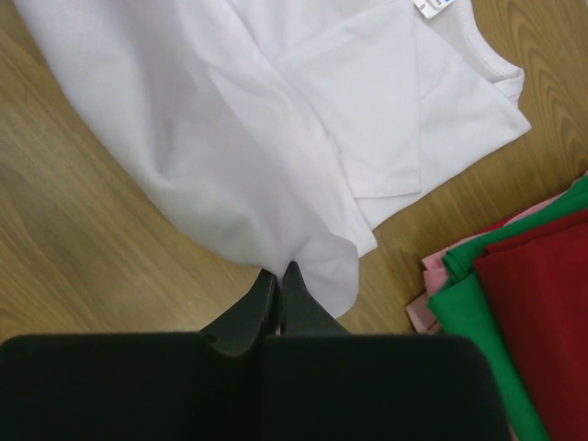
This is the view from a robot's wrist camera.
[INFO] relative depth pixel x=424, y=326 wrt pixel x=103, y=211: 4.2 centimeters
[INFO] pixel x=520, y=199 observed depth: 31.2 centimeters
[INFO] depth reading for pixel x=307, y=140: 27.2 centimeters
